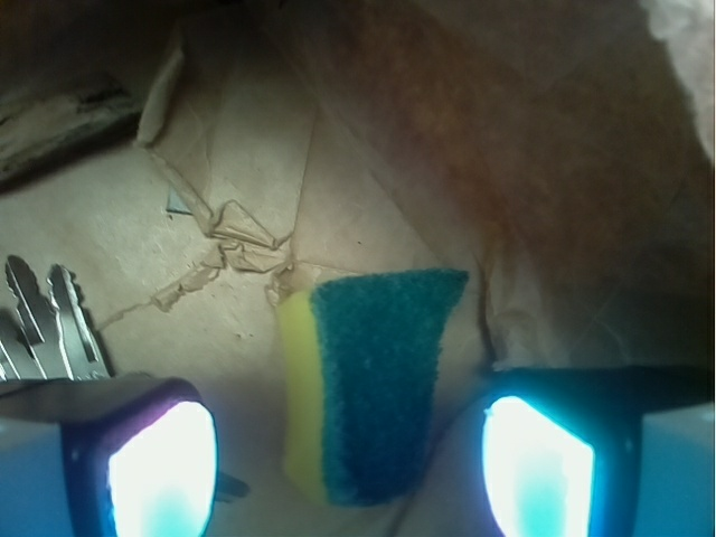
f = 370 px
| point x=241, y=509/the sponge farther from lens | point x=241, y=509 |
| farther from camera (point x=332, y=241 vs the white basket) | Not found |
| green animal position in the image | Not found |
